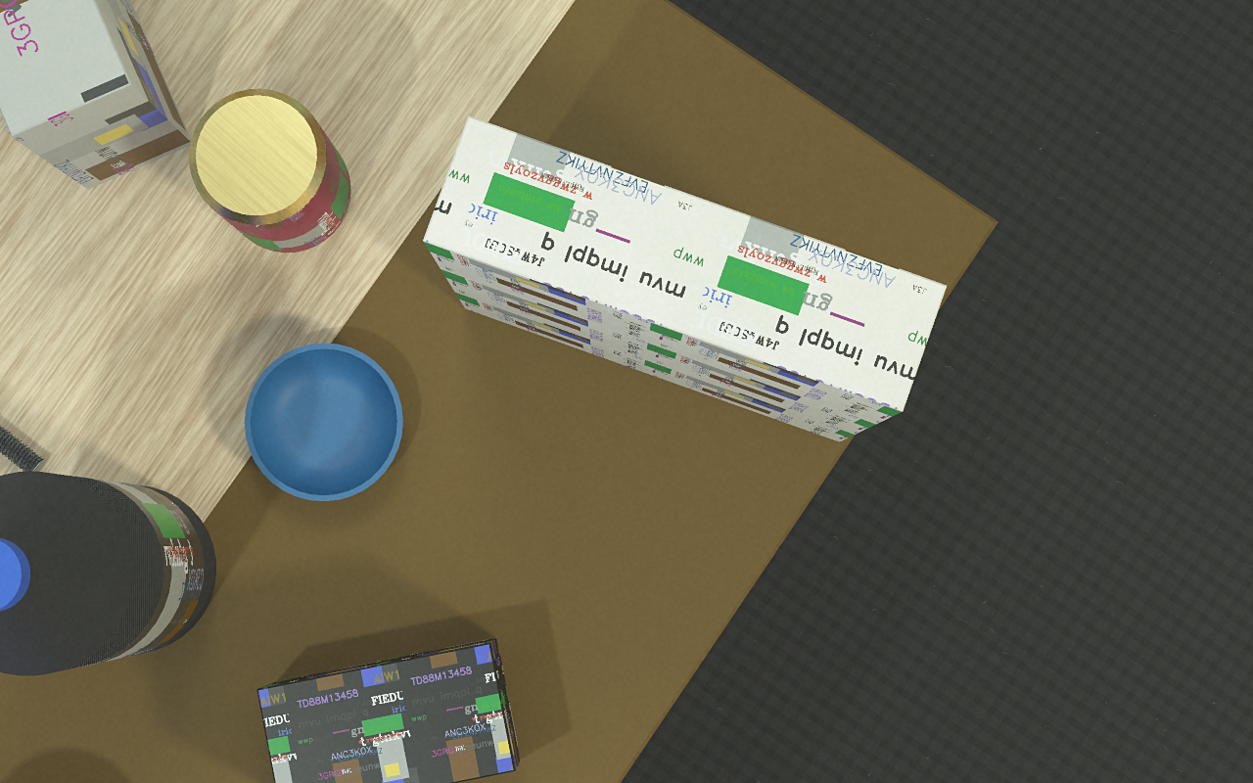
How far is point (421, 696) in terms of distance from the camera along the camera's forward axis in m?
1.247

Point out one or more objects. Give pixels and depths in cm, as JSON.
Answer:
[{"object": "box", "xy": [678, 285], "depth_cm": 103.6}, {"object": "can", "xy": [269, 170], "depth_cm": 121.1}]

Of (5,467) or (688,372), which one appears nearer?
(688,372)

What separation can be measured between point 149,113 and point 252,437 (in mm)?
179

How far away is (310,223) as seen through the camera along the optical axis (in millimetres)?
1260

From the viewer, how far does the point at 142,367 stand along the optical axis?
1327mm

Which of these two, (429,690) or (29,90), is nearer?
(29,90)

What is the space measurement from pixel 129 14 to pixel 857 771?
0.931 metres

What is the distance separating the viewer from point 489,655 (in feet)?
4.095

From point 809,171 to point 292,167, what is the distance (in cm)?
28.5

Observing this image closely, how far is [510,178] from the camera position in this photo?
3.407 feet

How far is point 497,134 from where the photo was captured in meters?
1.040

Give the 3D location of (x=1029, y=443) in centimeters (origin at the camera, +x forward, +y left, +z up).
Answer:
(197.9, -31.5, -4.1)

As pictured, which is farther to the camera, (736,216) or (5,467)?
(5,467)

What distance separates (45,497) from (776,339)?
316 mm

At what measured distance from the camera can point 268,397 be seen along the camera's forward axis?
131.4 cm

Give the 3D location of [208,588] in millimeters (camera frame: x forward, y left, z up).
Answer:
(1299, 215, -101)

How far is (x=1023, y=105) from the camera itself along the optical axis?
1996mm
